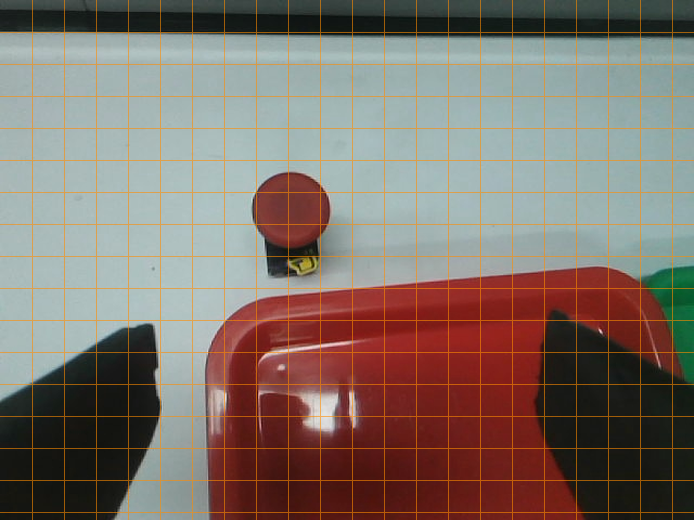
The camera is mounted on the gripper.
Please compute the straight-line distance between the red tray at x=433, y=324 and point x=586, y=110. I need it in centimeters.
around 20.7 cm
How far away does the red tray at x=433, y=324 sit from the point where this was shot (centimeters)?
around 32.4 cm
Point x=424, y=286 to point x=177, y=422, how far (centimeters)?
around 15.8 cm
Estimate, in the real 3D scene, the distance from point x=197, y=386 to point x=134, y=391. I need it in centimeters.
around 22.6 cm
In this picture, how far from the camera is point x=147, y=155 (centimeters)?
around 34.3 cm
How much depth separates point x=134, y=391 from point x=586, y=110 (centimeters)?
around 30.7 cm
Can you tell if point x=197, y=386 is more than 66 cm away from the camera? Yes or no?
no
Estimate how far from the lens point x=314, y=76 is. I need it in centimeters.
around 37.9 cm
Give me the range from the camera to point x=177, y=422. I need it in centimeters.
around 29.8 cm
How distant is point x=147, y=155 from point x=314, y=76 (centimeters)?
around 12.7 cm
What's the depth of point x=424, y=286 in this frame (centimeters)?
around 30.9 cm
